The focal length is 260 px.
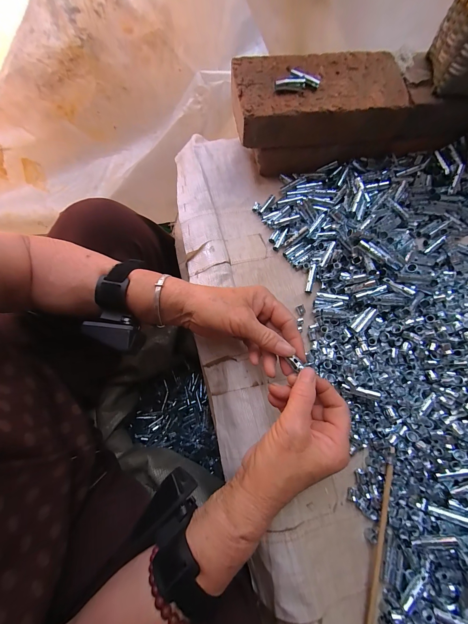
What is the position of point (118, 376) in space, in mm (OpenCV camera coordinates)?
(-223, 125, 507)

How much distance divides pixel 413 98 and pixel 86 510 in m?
0.709

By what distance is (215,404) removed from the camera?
348mm

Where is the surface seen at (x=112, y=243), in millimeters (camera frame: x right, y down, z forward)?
(-158, -89, 343)

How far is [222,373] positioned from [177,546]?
0.170 meters

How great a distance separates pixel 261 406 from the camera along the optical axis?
313 mm

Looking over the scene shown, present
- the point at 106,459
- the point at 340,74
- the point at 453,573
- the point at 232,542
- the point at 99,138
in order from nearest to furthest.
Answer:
the point at 232,542, the point at 453,573, the point at 340,74, the point at 106,459, the point at 99,138

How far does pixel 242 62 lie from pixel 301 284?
31.1cm

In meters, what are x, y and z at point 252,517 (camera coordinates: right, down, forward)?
(0.015, 0.163, 0.208)

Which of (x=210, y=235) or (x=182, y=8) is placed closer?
(x=210, y=235)

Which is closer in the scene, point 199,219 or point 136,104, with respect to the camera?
point 199,219

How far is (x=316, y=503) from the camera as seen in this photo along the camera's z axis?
0.294m

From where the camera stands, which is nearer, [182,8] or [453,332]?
[453,332]

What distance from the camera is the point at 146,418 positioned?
0.559 metres

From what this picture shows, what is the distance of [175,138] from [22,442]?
0.509 meters

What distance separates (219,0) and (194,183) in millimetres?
379

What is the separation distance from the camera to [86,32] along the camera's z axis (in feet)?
1.419

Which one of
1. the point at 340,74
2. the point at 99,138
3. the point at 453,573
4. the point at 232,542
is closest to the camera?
the point at 232,542

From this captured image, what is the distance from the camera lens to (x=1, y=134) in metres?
0.462

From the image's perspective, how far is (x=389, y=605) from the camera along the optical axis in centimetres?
26.5

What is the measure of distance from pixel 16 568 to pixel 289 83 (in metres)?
0.586

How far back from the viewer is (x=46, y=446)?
0.849ft

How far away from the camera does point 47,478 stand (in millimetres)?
263
